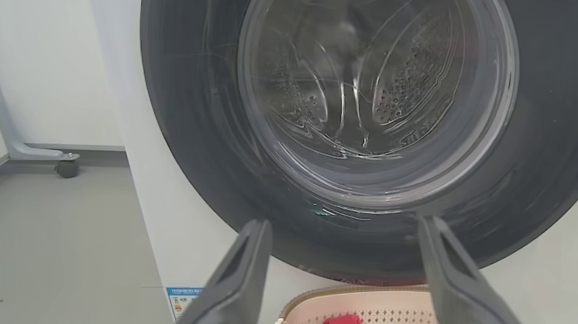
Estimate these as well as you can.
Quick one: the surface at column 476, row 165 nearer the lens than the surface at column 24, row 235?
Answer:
yep
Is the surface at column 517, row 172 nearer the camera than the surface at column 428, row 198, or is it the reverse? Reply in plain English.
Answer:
In the comparison between the surface at column 517, row 172 and the surface at column 428, row 198, the closer to the camera is the surface at column 517, row 172.
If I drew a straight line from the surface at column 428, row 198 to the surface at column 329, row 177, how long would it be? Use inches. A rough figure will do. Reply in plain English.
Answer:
Measured in 3D, the distance from the surface at column 428, row 198 to the surface at column 329, row 177 is 5 inches.
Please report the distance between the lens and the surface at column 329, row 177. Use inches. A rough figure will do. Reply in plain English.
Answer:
The surface at column 329, row 177 has a depth from the camera of 19 inches.
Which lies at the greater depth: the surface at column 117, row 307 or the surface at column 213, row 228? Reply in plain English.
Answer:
From the camera's viewpoint, the farther of the surface at column 117, row 307 and the surface at column 213, row 228 is the surface at column 117, row 307.
